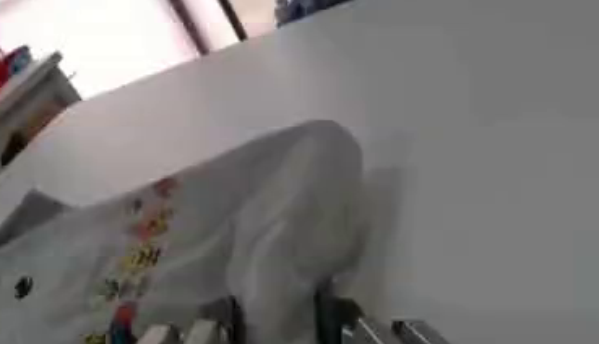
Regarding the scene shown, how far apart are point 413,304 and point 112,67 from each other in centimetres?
258.6

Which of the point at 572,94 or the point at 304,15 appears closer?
the point at 572,94

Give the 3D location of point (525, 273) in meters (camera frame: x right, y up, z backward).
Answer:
(0.082, -0.037, -0.199)

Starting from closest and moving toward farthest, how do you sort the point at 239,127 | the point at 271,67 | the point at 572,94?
1. the point at 572,94
2. the point at 239,127
3. the point at 271,67

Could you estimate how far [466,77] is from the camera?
0.322 m

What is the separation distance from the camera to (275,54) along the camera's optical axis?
1.640 ft

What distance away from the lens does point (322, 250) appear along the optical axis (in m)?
0.234

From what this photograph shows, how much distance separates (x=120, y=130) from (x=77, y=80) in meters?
2.370

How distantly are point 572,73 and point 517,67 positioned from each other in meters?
0.034

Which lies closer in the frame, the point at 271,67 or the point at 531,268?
the point at 531,268

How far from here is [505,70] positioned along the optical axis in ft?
1.016

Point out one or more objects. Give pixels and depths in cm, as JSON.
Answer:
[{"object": "tabletop", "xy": [586, 137], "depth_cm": 24.1}]

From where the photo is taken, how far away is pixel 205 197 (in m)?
0.290

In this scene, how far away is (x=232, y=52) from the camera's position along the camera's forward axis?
22.22 inches

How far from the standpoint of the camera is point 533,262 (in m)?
0.201

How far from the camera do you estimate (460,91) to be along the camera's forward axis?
1.030ft

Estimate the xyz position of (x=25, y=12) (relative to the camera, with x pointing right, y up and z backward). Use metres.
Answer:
(-1.299, 0.754, -2.493)

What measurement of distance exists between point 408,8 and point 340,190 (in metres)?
0.243
